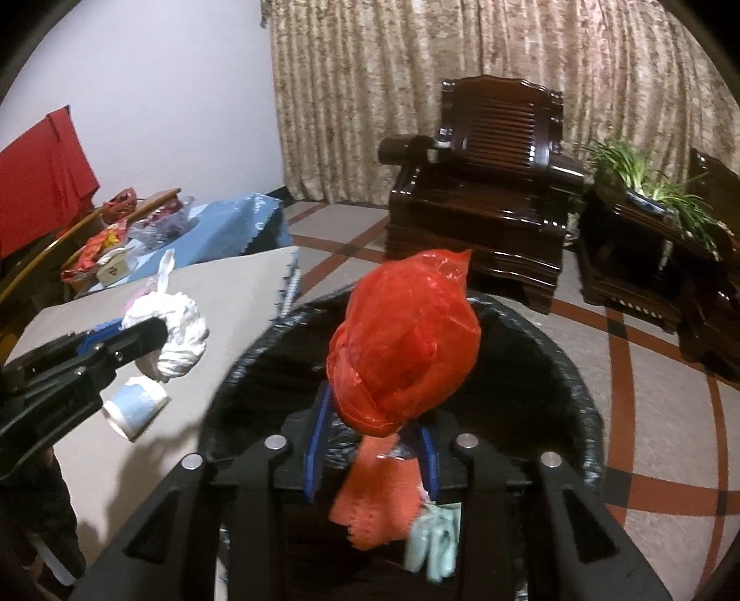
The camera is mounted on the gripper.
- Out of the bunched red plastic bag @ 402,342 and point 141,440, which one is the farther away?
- Point 141,440 is deeper.
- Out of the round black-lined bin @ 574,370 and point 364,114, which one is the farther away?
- Point 364,114 is deeper.
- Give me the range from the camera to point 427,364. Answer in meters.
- 0.076 m, roughly.
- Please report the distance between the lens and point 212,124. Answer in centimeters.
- It's 155.8 cm away.
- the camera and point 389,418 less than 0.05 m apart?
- nope
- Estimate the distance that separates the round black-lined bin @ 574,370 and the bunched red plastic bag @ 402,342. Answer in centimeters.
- My estimate is 21.4 cm.
